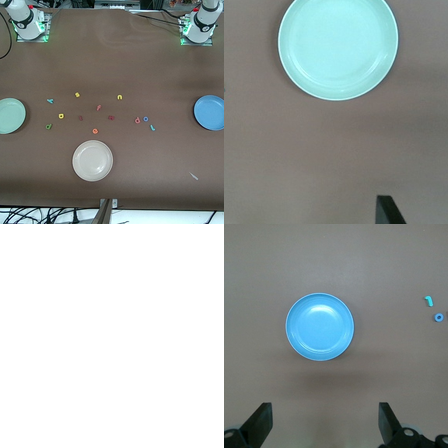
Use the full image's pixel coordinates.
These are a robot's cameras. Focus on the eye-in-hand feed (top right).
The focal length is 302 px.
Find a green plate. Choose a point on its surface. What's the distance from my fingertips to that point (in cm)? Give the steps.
Where the fingertips would meet: at (290, 201), depth ≈ 16.4 cm
Green plate: at (338, 39), depth ≈ 51.6 cm
Ahead = object depth − fingertip depth = 51.6 − 16.4 = 35.2 cm
Right of the fingertips ≈ 6.0 cm
Down from the fingertips ≈ -15.0 cm
Straight-line distance = √(ahead² + right² + down²) = √(35.2² + 6.0² + (-15.0)²) = 38.7 cm
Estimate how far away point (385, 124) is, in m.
0.572
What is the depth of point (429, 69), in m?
0.540
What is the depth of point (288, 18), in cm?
48.8
